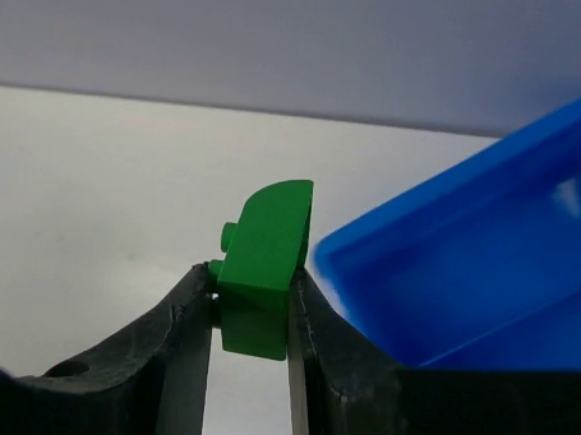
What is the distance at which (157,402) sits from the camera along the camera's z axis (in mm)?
73

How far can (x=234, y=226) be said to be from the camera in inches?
5.57

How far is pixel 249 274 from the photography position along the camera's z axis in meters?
0.128

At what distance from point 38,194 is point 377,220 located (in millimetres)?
345

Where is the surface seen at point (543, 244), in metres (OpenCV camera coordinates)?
(0.173, 0.018, 0.349)

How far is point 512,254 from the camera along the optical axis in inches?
13.90

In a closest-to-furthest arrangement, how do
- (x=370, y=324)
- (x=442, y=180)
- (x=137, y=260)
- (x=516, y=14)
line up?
(x=516, y=14), (x=442, y=180), (x=370, y=324), (x=137, y=260)

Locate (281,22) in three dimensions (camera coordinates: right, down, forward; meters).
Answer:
(-0.006, -0.118, 0.301)

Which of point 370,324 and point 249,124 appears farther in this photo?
point 249,124

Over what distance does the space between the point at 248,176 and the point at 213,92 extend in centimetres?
7.6

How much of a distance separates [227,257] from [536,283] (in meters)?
0.282

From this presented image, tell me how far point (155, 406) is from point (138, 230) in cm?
38.4

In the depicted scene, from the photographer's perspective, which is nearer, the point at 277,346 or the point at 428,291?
the point at 277,346

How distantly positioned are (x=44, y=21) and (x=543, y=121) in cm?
34.8

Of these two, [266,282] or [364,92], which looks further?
[364,92]

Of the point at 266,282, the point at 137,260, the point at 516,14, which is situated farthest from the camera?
the point at 137,260

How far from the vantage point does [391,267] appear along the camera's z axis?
0.371m

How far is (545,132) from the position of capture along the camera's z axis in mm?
288

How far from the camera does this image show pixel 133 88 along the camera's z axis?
0.447 meters

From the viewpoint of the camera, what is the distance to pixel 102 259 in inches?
17.32

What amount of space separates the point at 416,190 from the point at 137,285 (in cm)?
25.2

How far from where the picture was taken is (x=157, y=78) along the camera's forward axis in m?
0.417

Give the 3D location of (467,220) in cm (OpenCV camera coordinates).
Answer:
(12.7, 0.2, 36.5)
